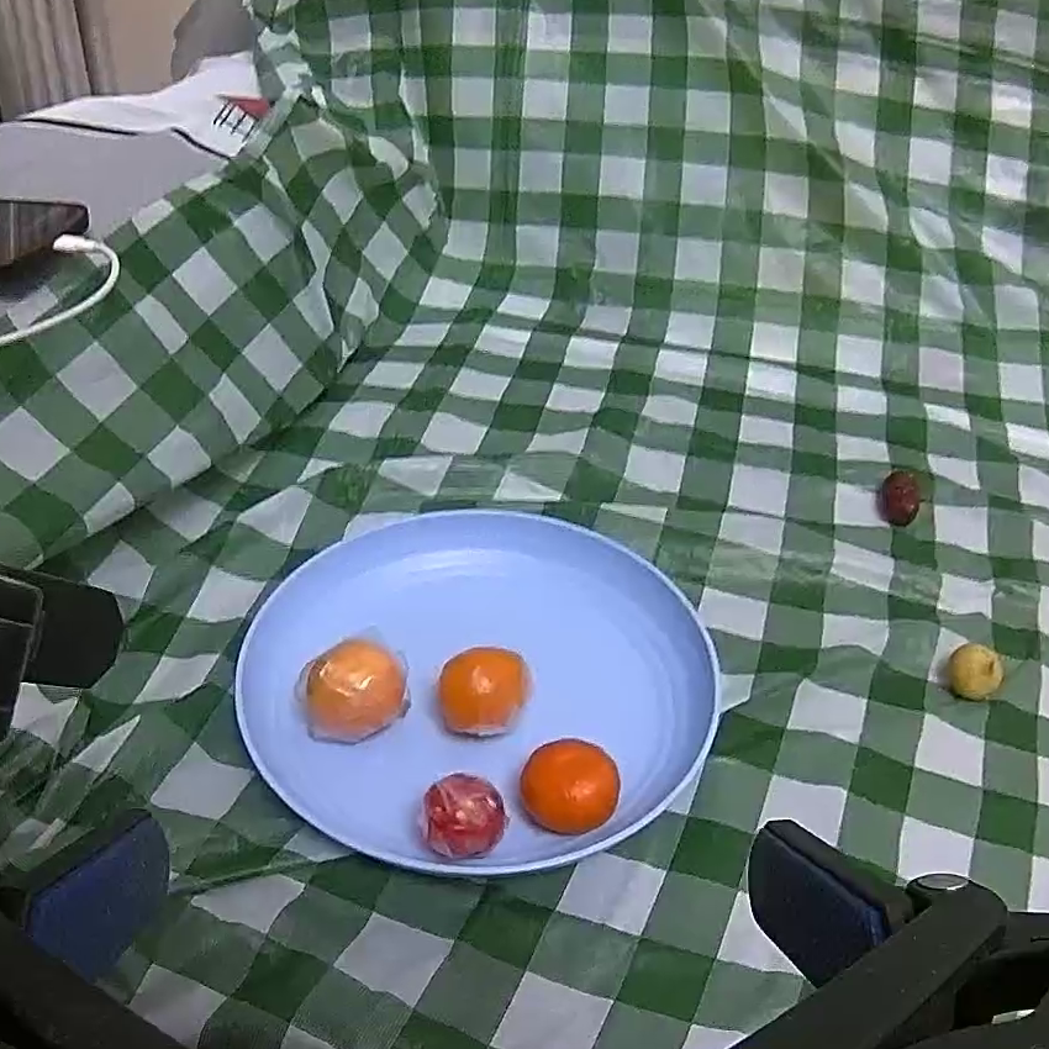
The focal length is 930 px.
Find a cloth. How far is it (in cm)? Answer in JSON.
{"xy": [711, 156], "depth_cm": 60.8}
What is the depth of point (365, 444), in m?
0.534
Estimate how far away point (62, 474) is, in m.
0.389
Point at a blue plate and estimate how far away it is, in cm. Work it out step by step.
Location: (615, 646)
Opposite edges: (235, 694), (718, 694)
Apparent size = 718 - 235 = 483 px
Real size: about 19.9 cm
Depth = focal length * real size / apparent size = 930 * 19.9 / 483 = 38.3 cm
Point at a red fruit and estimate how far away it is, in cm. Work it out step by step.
Location: (464, 818)
Opposite edges: (464, 773), (464, 858)
Apparent size = 858 - 773 = 85 px
Real size: about 3.1 cm
Depth = focal length * real size / apparent size = 930 * 3.1 / 85 = 33.9 cm
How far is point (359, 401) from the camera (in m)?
0.568
